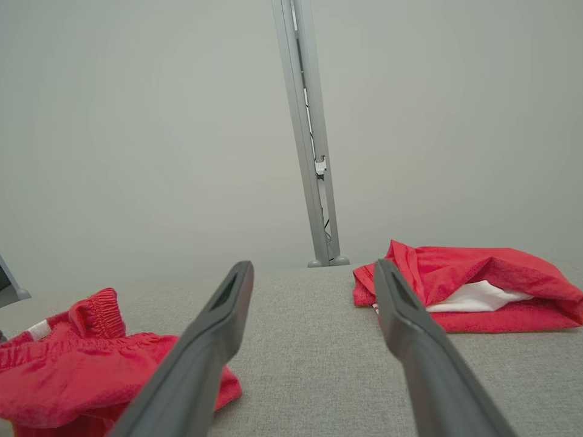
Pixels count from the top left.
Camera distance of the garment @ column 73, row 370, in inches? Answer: 7.5 inches from the camera.
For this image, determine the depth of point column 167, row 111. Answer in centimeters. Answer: Looks like 70.5 centimeters.
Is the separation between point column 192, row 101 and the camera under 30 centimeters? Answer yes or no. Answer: No
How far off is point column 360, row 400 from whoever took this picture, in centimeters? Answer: 23.6 centimeters or so.
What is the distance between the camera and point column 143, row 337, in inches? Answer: It's 10.0 inches away.
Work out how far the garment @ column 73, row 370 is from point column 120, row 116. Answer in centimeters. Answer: Close to 68.5 centimeters.
